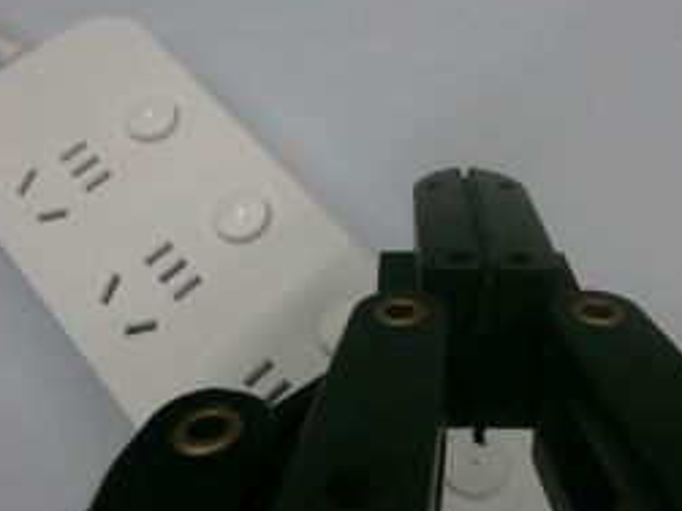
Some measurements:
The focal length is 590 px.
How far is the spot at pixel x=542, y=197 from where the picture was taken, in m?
0.184 m or so.
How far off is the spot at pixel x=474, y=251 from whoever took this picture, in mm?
Depth: 81 mm.
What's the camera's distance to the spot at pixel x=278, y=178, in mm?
Close to 166 mm.
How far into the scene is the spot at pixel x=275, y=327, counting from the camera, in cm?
Its depth is about 14.9 cm.
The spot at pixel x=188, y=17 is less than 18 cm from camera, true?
nope
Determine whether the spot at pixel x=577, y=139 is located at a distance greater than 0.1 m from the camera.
yep
